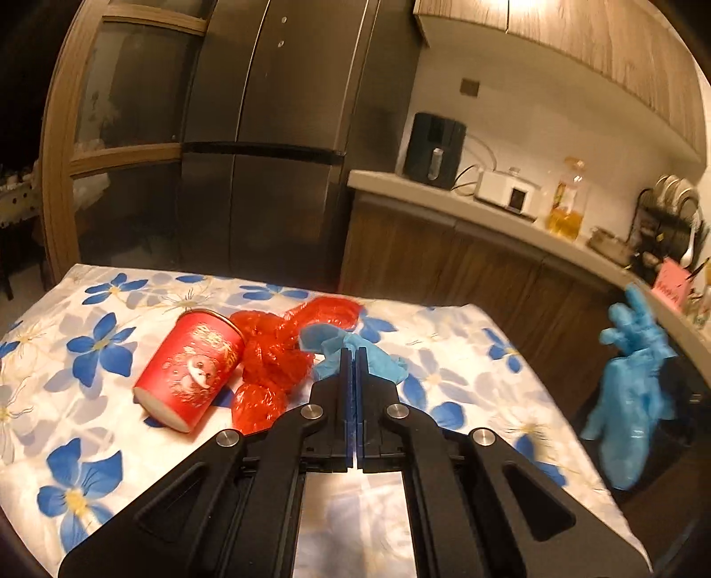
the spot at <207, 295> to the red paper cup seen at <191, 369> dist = 18.9cm
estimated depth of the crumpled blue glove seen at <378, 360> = 13.2cm
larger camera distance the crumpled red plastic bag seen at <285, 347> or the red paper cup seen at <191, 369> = the crumpled red plastic bag
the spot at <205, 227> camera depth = 91.1cm
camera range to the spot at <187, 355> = 15.9cm
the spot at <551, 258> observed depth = 64.8cm
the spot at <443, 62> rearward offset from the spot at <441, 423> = 70.9cm
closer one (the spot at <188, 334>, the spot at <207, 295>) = the spot at <188, 334>
